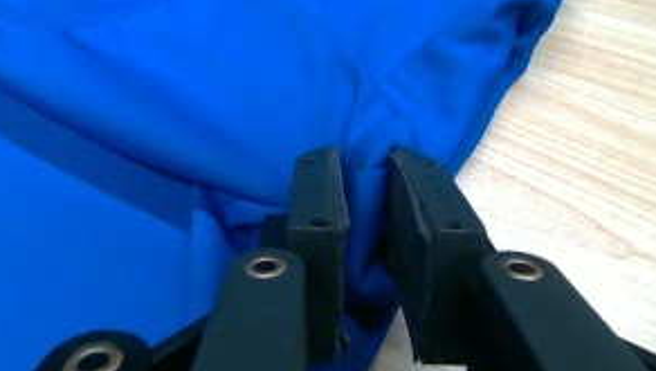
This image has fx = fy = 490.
<question>Checking: how far is the shirt at x=126, y=57 from my camera right now?</question>
<answer>12.6 cm.</answer>
<question>How much distance lies between pixel x=149, y=73 and the shirt at x=126, y=57, point to point?</question>
<answer>1.0 cm.</answer>
<question>What is the depth value of pixel x=392, y=205?</question>
<answer>9.5 cm.</answer>
<question>Which lies at the greater depth: pixel x=43, y=181 or pixel x=151, y=14?</question>
<answer>Pixel x=151, y=14.</answer>
<question>Say the depth of pixel x=149, y=73.</question>
<answer>12.2 cm.</answer>
